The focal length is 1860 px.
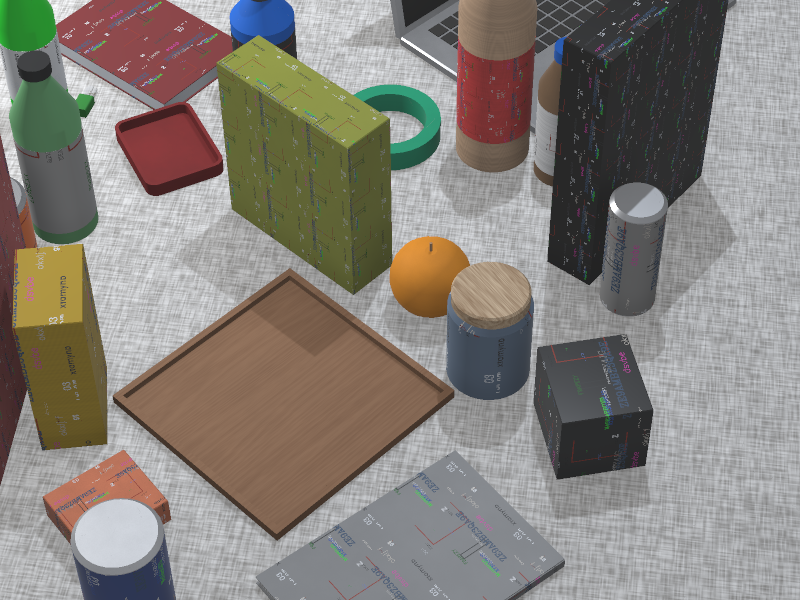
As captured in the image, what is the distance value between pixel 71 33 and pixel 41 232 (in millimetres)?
295

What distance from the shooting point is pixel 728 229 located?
1854 mm

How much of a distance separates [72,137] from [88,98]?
22.4 centimetres

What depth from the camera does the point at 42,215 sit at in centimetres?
182.2

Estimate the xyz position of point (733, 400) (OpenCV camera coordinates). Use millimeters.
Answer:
(306, 92, 1708)

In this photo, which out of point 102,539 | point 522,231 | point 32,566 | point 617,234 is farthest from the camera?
point 522,231

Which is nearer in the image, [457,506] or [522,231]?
[457,506]

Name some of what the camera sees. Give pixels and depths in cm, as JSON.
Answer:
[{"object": "tray", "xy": [169, 148], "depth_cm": 193.5}, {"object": "box", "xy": [307, 163], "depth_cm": 171.9}]

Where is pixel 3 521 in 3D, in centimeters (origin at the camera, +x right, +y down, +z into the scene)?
(-34.5, 19.3, 162.4)

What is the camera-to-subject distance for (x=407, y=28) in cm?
203.9

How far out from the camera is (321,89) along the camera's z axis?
67.21 inches

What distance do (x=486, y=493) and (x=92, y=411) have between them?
35.4 cm

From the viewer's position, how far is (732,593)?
1.568 meters

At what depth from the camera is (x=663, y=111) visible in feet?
5.713

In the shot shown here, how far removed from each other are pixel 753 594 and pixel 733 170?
1.688 feet

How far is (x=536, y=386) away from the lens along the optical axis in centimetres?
168.0

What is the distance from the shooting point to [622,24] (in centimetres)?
163.0

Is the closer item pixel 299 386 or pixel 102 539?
pixel 102 539
